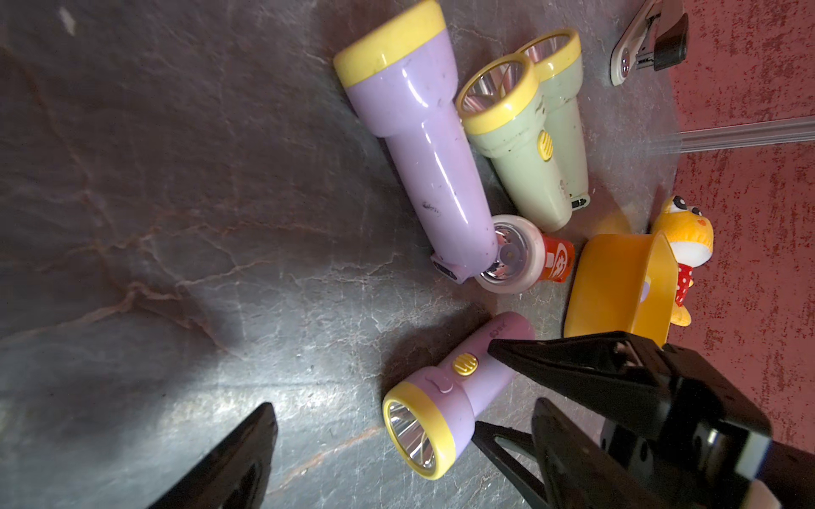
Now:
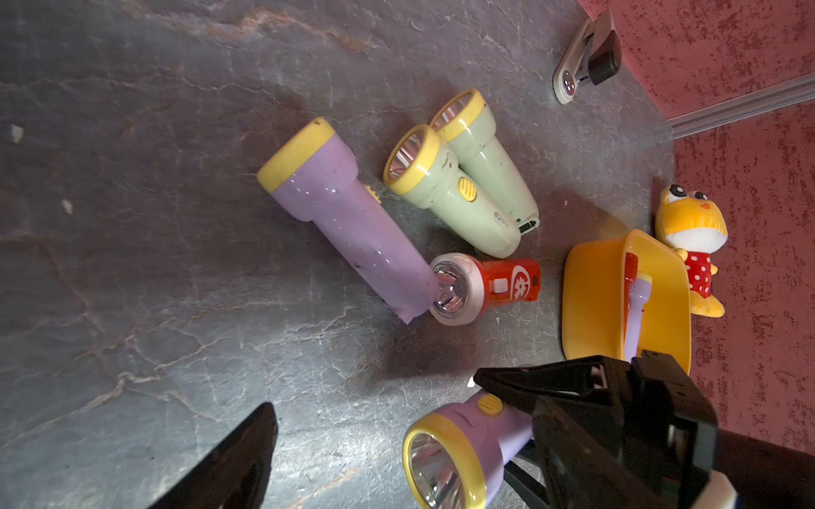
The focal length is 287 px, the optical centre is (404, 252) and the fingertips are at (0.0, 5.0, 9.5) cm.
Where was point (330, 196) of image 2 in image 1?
[422, 109]
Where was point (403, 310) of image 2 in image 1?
[459, 267]
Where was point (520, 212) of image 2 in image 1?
[573, 187]
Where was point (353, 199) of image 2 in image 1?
[446, 120]
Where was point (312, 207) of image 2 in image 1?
[403, 118]
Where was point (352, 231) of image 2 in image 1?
[435, 161]
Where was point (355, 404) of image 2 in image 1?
[386, 360]
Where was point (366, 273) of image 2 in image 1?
[434, 216]
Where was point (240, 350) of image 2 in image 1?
[279, 280]
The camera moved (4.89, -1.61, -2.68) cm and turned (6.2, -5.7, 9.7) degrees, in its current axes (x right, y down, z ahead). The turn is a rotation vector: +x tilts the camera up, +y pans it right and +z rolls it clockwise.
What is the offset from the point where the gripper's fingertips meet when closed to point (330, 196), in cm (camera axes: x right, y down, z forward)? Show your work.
Match in image 1: (422, 109)
Lens distortion: small
With the camera's turn undone = (422, 109) rotated by (-6.2, 5.7, -9.7) degrees = (428, 142)
Parallax in x = 428 − 330 = 98 px
Pixels from centre = 428 − 404 = 24 px
Depth = (focal length × move right − pixels from centre × move ahead) ÷ parallax = (287 × 4.89 − 24 × (-2.68)) ÷ 98 = (1403.43 − (-64.32)) ÷ 98 = 1467.75 ÷ 98 = 15.0 cm
Right of the camera ≈ -3.8 cm
Down from the camera ≈ -2.7 cm
From the fingertips = (right, down, depth) − fingertips = (-3.8, -2.7, 15.0) − (0.0, 5.0, 9.5) = (-3.8, -7.7, 5.5) cm
Is that point where the fingertips would close? no
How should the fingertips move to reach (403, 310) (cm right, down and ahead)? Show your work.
Match in image 1: (459, 267)
Lens distortion: small
With the camera's turn undone = (459, 267) rotated by (-6.2, 5.7, -9.7) degrees = (494, 287)
Parallax in x = 494 − 403 = 91 px
Pixels from centre = 494 − 404 = 90 px
Depth = (focal length × move right − pixels from centre × move ahead) ÷ parallax = (287 × 4.89 − 90 × (-2.68)) ÷ 91 = (1403.43 − (-241.2)) ÷ 91 = 1644.63 ÷ 91 = 18.1 cm
Right of the camera ≈ -0.1 cm
Down from the camera ≈ 3.4 cm
From the fingertips = (right, down, depth) − fingertips = (-0.1, 3.4, 18.1) − (0.0, 5.0, 9.5) = (-0.1, -1.6, 8.6) cm
Is that point where the fingertips would close? no
